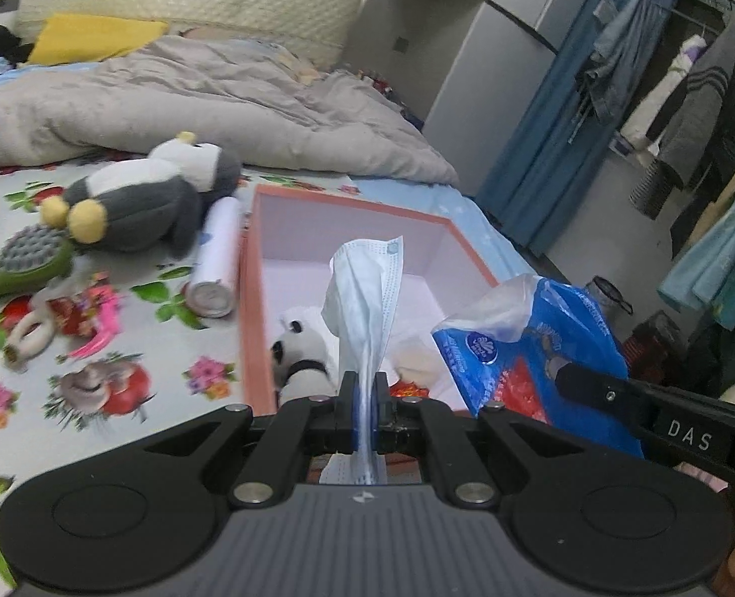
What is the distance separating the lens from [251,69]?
896 millimetres

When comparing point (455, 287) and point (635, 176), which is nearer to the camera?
point (455, 287)

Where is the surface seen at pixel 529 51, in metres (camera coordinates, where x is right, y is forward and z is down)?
(0.970, 1.732, -1.469)

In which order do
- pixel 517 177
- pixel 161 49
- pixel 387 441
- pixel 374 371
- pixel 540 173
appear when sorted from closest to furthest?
pixel 387 441 < pixel 374 371 < pixel 161 49 < pixel 540 173 < pixel 517 177

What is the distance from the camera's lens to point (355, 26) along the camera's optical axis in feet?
5.567

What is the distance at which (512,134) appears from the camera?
222.4 centimetres

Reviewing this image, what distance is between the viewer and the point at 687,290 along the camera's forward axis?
33.91 inches

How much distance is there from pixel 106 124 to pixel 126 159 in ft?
0.280

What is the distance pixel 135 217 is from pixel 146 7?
1677mm

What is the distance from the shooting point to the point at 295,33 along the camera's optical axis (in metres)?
1.578

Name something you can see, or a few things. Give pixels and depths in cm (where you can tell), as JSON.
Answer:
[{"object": "grey penguin plush", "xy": [140, 204], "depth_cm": 37.2}, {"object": "small panda plush", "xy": [299, 350], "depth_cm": 36.1}, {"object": "open pink box", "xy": [253, 299]}, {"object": "light blue face mask", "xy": [366, 299], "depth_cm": 15.3}, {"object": "white can", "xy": [216, 259], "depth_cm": 42.1}, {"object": "green brush", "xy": [20, 269]}]

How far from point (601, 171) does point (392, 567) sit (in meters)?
2.507

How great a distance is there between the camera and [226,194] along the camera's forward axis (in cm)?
52.9

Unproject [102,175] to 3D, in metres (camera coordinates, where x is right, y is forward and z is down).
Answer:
(-0.348, 0.383, -0.161)

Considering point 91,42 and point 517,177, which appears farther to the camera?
point 517,177

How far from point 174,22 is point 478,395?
6.553 ft

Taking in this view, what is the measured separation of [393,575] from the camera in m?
0.042

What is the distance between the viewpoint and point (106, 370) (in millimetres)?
317
